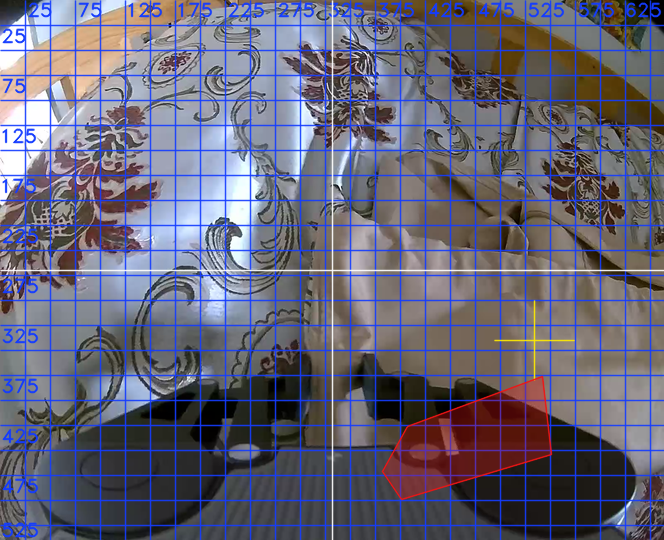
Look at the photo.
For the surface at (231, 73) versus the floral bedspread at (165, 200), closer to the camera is the floral bedspread at (165, 200).
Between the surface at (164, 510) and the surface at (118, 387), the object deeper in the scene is the surface at (118, 387).
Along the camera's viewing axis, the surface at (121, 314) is 13.5 cm out.
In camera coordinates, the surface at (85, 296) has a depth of 12.5 cm.
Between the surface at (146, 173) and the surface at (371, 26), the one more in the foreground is the surface at (146, 173).
